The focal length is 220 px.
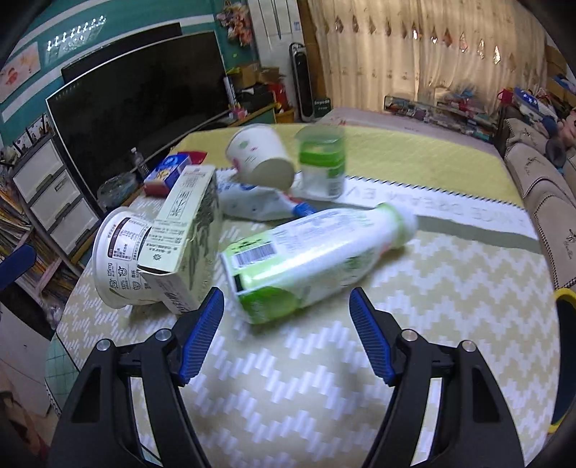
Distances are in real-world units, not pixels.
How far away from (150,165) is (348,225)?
62.87 inches

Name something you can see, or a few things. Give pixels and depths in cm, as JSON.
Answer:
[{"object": "crumpled white wrapper", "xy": [256, 203], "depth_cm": 22.4}]

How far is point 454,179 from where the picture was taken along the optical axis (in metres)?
0.226

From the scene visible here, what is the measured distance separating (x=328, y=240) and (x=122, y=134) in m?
1.636

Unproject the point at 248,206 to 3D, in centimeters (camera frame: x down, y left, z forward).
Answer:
(-3.1, 3.9, 22.8)

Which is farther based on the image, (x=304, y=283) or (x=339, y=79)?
(x=339, y=79)

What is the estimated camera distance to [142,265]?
0.400 ft

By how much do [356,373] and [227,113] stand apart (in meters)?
2.082

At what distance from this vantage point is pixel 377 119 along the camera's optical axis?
5.966 feet

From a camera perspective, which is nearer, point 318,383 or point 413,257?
point 318,383

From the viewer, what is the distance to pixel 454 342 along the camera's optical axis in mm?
118

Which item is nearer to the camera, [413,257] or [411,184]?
[413,257]

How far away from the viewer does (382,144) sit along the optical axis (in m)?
0.284

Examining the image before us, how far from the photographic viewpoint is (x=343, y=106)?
7.682ft

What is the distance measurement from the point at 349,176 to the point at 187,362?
0.261 m

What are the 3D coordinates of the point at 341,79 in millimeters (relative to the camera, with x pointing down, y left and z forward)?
(-1884, -667, 2109)

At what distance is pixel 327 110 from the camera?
2266 mm

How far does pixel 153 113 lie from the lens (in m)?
1.231
